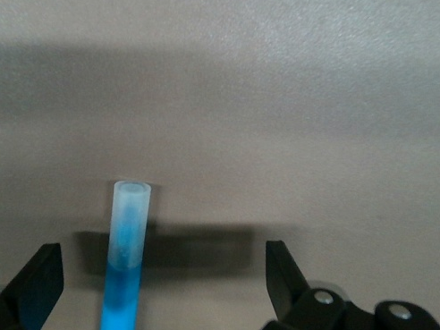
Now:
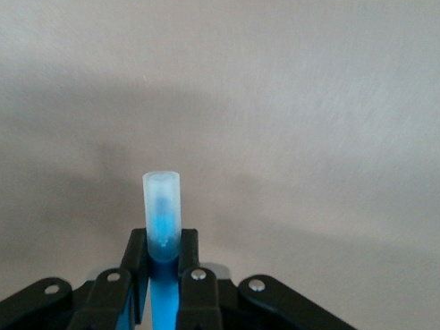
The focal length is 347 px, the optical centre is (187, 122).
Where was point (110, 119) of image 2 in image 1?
out of view
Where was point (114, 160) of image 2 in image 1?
[40, 57]
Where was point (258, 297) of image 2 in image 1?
on the gripper
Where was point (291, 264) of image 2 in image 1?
[344, 163]
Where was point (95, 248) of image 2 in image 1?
[45, 202]
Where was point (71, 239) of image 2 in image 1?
[4, 196]
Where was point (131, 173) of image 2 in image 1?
[71, 72]
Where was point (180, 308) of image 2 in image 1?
on the gripper
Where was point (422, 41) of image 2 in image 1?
out of view
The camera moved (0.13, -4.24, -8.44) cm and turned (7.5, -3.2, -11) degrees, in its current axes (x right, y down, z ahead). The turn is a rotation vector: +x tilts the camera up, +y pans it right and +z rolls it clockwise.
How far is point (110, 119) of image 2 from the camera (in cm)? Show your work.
Same point in image 1: out of view, so can't triangulate
Depth ≈ 22.5 cm
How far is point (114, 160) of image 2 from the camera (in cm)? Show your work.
Same point in image 1: (40, 57)
Lens distortion: small
Without the rotation = (40, 57) rotated by (-7.5, 3.2, 11) degrees = (75, 80)
Parallax in y = 80 - 160 = -80 px
Pixels from centre = 80 - 122 = -42 px
Depth = (focal length * move down - pixels from centre * move ahead) / parallax = (347 * (-4.24) - (-42) * (-8.44)) / (-80) = (-1471.28 - 354.48) / (-80) = -1825.76 / (-80) = 22.8 cm
